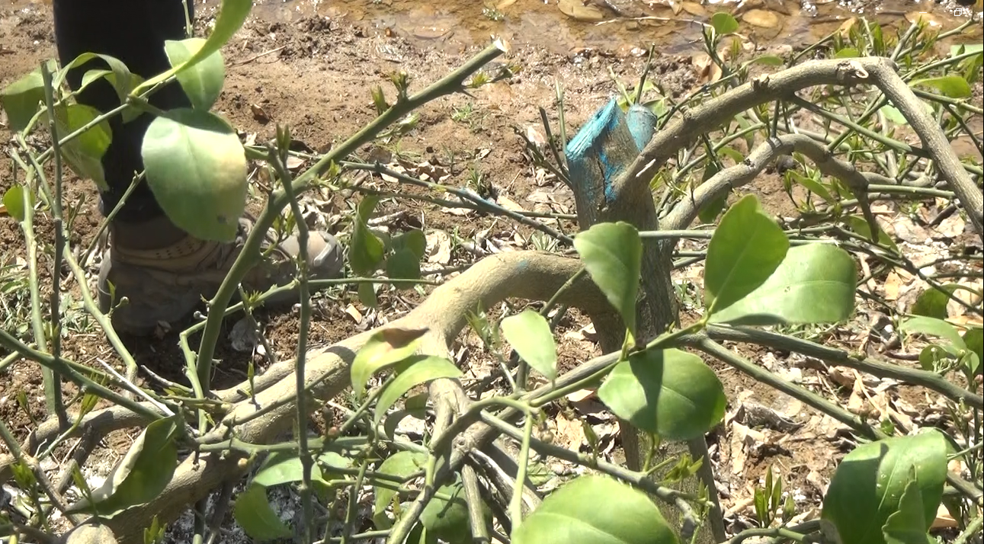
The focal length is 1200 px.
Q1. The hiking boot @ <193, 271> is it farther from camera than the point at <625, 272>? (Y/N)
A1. Y

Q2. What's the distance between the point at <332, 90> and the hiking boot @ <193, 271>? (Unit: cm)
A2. 68.8 cm

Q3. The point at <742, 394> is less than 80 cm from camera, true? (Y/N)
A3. N

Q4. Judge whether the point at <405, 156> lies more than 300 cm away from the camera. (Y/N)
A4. N

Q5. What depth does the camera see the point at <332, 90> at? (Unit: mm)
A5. 2144 mm

